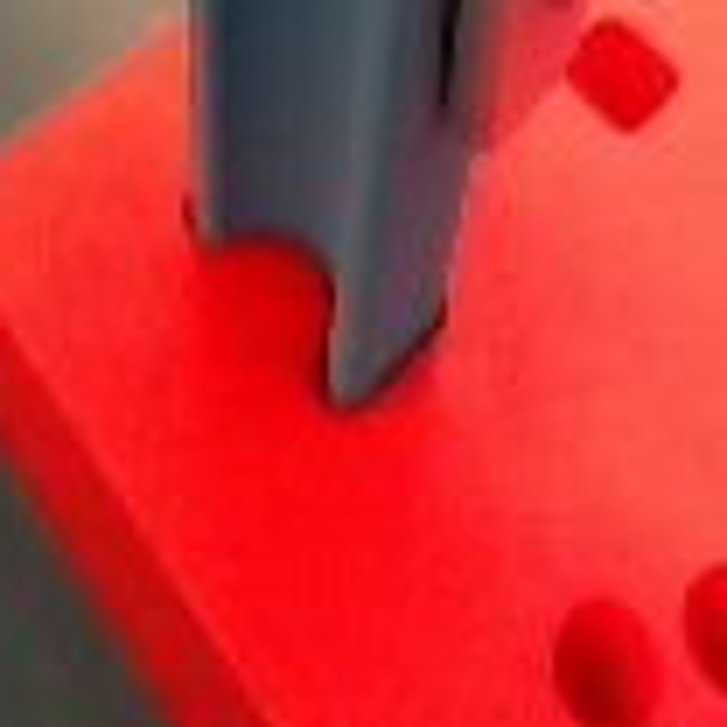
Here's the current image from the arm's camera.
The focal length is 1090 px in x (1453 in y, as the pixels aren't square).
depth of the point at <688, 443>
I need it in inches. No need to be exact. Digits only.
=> 7
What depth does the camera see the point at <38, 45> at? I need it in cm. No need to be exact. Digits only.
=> 26
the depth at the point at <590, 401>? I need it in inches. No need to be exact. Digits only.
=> 7
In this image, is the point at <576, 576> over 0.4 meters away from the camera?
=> no
